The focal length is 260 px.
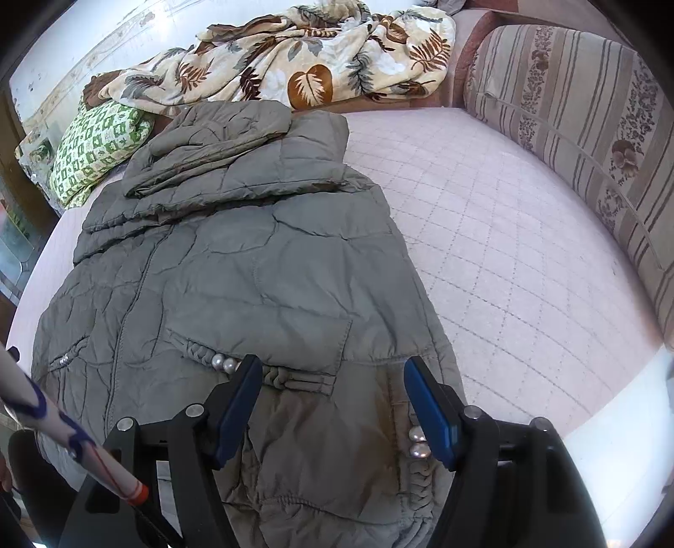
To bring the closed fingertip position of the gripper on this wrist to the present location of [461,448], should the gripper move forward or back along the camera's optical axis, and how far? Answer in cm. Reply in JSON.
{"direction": "back", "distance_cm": 6.9}

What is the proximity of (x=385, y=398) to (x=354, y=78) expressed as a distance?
60.2 cm

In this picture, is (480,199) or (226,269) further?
(480,199)

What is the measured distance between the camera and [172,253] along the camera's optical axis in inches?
9.31

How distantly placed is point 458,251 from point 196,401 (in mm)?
252

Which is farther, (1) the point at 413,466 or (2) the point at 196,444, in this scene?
(1) the point at 413,466

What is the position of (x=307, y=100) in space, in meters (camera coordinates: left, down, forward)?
(0.059, -0.433, 0.472)

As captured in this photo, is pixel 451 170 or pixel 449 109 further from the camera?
pixel 449 109

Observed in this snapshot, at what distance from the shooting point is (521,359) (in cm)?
15.9

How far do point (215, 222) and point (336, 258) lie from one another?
6.05 inches

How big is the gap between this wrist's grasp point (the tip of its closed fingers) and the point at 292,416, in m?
0.04

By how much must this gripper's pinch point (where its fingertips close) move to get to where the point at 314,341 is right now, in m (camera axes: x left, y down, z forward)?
(0.013, -0.006, 0.028)

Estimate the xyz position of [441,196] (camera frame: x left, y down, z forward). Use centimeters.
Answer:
(-13.2, -11.5, 28.1)

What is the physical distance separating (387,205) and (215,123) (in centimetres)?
26.6

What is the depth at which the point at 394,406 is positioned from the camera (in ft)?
0.42

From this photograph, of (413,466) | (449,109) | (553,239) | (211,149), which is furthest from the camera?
(449,109)

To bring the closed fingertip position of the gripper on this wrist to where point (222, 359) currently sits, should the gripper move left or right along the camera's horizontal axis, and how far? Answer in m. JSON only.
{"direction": "left", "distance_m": 0.074}

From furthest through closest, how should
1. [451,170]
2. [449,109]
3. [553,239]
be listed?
[449,109], [451,170], [553,239]

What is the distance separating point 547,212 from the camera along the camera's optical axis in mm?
251

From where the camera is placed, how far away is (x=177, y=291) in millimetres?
196

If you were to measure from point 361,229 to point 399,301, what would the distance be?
3.07 inches

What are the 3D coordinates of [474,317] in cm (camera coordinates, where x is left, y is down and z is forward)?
(-11.4, 2.1, 18.6)

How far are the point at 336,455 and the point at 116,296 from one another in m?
0.27

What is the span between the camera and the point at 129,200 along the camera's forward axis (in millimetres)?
265

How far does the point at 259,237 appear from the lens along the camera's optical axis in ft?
0.73

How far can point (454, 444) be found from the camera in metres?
0.06

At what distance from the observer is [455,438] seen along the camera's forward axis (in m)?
0.06
